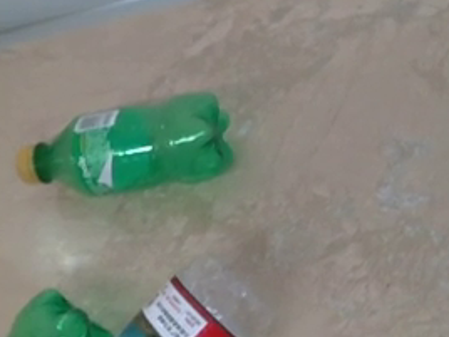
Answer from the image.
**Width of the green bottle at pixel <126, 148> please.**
For the green bottle at pixel <126, 148>, the width is 6 centimeters.

